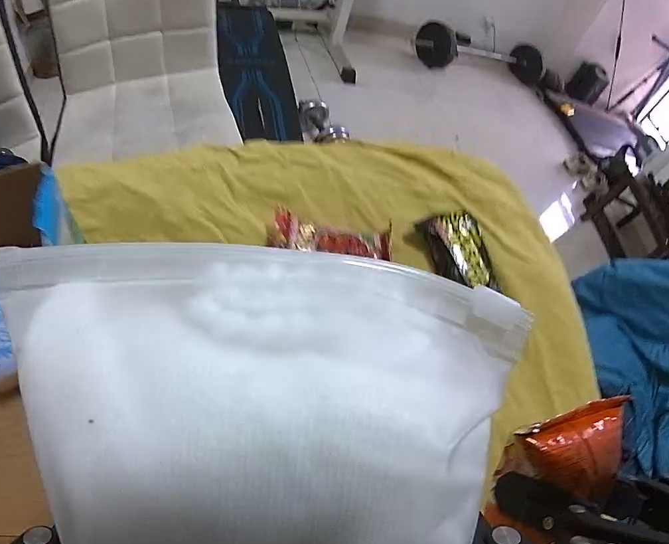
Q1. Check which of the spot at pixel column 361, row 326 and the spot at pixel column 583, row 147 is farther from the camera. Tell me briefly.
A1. Looks like the spot at pixel column 583, row 147.

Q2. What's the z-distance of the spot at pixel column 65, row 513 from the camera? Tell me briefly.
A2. Roughly 0.05 m from the viewpoint.

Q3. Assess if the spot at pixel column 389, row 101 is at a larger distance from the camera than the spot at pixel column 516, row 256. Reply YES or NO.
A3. YES

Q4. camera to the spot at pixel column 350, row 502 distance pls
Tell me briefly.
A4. Somewhere near 0.06 m.

